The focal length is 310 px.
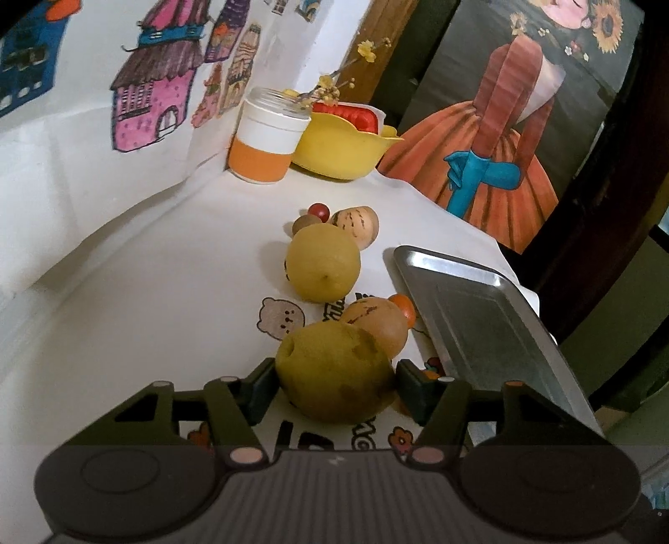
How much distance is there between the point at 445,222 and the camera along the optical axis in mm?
531

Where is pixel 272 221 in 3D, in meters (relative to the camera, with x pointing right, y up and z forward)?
(-0.064, 0.069, 0.299)

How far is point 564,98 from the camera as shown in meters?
0.60

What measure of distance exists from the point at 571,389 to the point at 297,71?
25.09 inches

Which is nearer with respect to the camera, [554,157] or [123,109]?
[123,109]

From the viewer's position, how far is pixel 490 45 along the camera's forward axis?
1.818ft

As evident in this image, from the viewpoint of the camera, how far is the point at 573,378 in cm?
26.9

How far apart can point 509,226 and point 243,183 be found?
2.883 ft

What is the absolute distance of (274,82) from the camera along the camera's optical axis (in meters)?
0.37

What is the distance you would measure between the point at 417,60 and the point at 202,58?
69.4 cm

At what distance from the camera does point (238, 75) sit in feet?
0.80

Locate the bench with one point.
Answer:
(145, 301)

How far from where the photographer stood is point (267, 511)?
0.04m

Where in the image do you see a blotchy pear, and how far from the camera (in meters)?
(334,373), 0.124 meters

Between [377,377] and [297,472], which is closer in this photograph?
[297,472]

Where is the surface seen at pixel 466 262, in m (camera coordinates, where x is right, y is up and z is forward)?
(0.167, 0.036, 0.375)

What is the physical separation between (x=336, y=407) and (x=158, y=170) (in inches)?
7.70

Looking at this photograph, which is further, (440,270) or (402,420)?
(440,270)

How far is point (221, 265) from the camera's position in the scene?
0.22 meters
